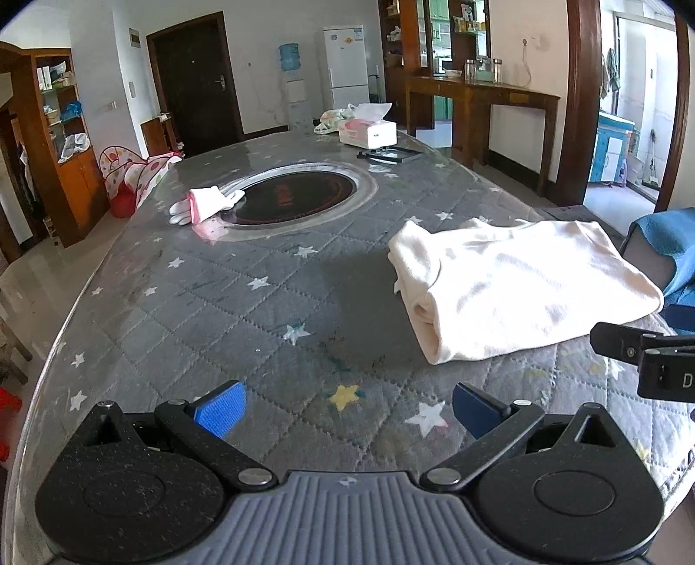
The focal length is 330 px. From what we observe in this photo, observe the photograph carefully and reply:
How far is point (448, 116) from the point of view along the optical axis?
361.8 cm

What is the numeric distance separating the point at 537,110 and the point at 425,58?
92.08 inches

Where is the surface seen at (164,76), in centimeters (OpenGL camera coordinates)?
(-248.7, 307.1, -296.8)

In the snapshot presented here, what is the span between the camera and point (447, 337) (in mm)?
212

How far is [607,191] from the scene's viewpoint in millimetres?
2098

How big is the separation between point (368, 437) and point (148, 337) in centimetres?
24.1

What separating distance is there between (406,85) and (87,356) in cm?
243.1

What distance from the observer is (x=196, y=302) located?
0.32 m

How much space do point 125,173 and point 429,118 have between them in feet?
11.94

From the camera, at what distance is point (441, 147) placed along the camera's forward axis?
2942mm

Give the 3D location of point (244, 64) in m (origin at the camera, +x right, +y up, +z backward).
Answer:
(-1.375, 3.161, -3.186)

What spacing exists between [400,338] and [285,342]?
0.10 metres

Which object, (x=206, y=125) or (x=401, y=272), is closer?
(x=401, y=272)

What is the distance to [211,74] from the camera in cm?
317.5

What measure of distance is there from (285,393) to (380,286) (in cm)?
13.8

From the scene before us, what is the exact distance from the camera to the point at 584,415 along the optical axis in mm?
74

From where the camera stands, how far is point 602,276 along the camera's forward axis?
258 millimetres

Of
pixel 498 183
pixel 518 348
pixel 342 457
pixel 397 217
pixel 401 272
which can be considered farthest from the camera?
pixel 498 183

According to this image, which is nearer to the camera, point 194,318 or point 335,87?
point 194,318

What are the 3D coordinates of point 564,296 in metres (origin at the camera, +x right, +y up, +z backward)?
(0.188, 0.009, -0.239)

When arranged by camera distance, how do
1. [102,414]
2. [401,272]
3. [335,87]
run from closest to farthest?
[102,414] → [401,272] → [335,87]

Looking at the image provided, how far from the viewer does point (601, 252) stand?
28.5 centimetres

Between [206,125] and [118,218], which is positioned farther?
[206,125]
